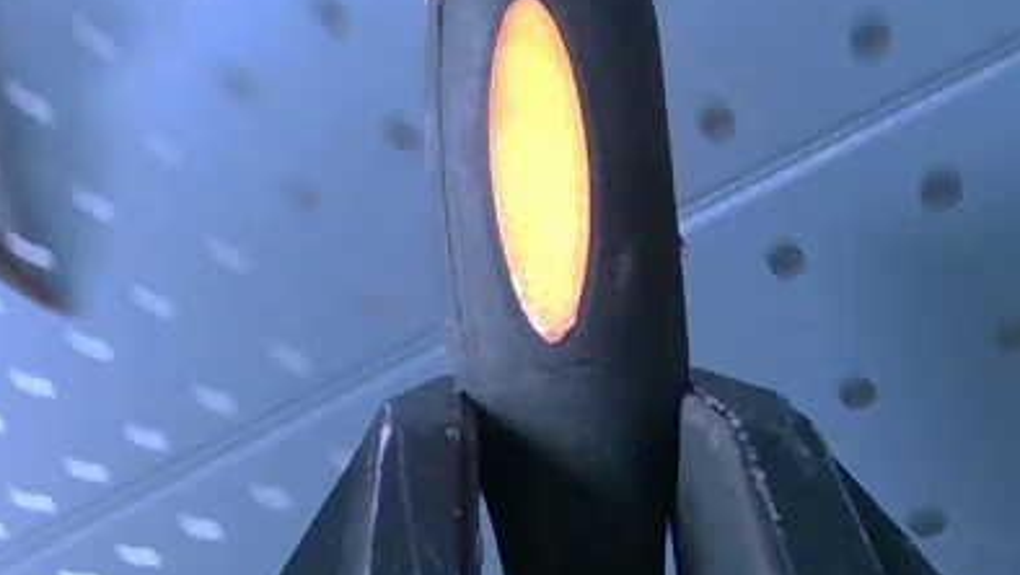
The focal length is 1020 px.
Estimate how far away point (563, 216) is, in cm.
8.9
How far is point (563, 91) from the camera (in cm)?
9.0
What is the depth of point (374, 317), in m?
0.19
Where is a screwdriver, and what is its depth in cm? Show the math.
Position in the image: (552, 319)
Edges: (462, 390), (686, 370)
Size in pixels = √((686 − 462)² + (390 − 370)²) = 225 px
Real size ≈ 2.0 cm
Distance = focal length × real size ÷ size in pixels = 1020 × 2.0 ÷ 225 = 9.1 cm
